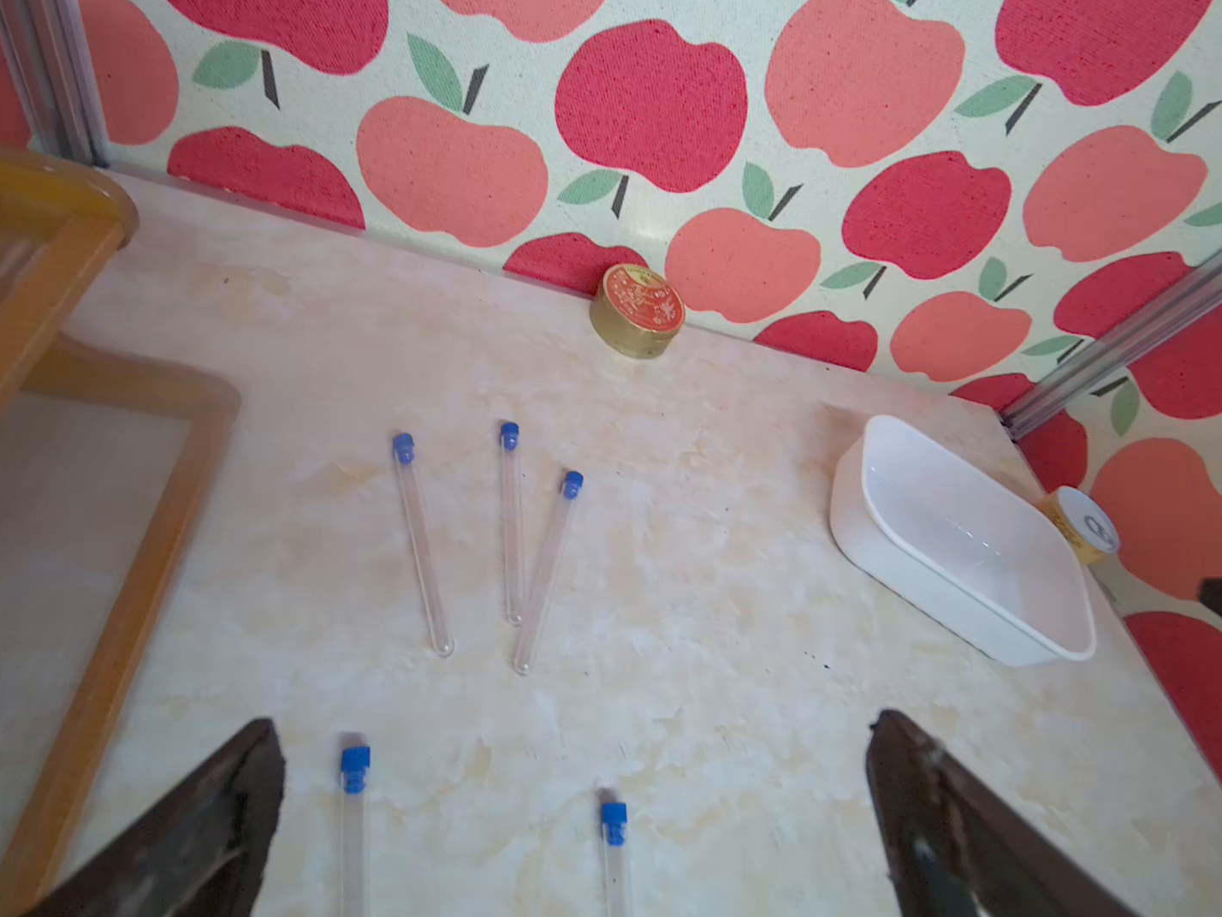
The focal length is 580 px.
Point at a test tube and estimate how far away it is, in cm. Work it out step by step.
Pixel: (402, 441)
Endpoints: (400, 434), (444, 657)
Size in pixels = √((444 − 400)² + (657 − 434)²) = 227 px
Physical size ≈ 15.8 cm
Depth = focal length × physical size ÷ size in pixels = 580 × 15.8 ÷ 227 = 40.4 cm
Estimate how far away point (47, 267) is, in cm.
26.4
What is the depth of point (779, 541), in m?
0.540
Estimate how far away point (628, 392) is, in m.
0.583
